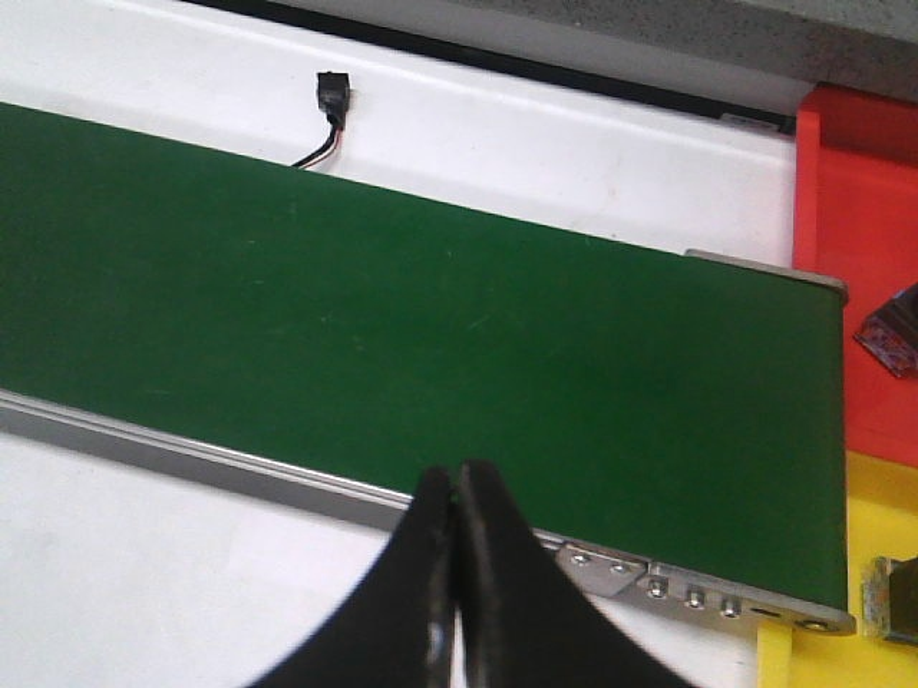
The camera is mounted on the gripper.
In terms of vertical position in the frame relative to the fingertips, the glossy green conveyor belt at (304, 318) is further up.
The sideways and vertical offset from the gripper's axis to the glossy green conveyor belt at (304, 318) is 2.8 inches to the left and 1.5 inches down.
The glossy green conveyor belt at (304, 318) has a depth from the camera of 12.6 inches.
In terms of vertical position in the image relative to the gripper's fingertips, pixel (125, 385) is further up.
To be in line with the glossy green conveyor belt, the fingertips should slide 2.8 inches to the left.
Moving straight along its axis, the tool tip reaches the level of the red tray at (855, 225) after 13.4 inches.
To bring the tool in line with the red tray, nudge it right.
